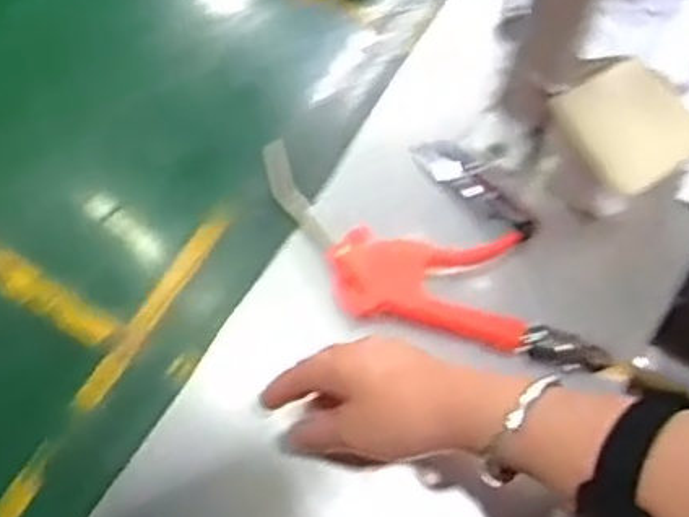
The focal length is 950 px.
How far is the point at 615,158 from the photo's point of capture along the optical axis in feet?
1.951

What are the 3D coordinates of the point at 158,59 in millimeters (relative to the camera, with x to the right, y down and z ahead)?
(-147, -157, 755)

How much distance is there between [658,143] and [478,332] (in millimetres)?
165

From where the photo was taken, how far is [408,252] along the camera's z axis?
60.6cm

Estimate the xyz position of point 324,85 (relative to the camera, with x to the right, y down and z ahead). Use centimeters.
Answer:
(-1.6, -13.3, 73.2)

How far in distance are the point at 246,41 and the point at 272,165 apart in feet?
0.486

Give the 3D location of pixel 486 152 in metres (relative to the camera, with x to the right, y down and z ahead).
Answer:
(0.099, -0.074, 0.661)

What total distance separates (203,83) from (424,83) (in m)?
0.182

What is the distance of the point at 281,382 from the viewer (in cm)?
53.0

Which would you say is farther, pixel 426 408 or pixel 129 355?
pixel 129 355

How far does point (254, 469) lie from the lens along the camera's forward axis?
23.52 inches

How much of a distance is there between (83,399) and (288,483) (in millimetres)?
147

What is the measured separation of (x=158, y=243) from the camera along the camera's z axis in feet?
2.459

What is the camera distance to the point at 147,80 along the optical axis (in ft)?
2.466

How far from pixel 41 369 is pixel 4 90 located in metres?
0.219

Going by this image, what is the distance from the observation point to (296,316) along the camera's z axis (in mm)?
623

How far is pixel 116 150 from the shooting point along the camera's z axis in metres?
0.746

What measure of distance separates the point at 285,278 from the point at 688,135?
27.3 centimetres

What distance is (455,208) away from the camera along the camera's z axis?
63.9 cm
